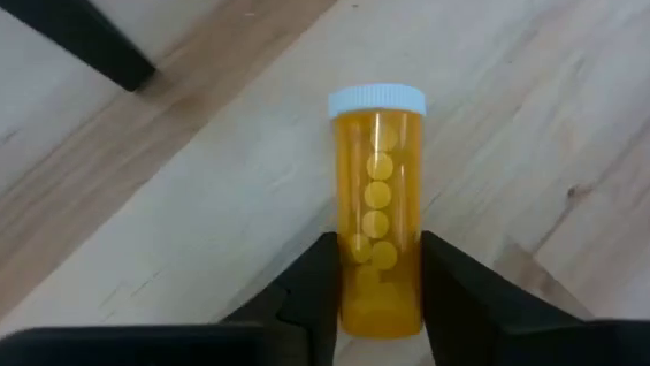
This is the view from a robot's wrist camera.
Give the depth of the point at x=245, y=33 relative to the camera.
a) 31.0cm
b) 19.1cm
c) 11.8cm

c)

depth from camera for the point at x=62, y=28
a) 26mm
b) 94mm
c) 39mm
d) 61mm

b)

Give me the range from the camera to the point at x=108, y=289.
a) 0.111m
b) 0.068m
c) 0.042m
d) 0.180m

a)

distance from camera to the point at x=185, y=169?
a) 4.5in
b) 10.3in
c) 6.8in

a)

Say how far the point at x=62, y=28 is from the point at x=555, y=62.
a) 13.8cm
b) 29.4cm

a)

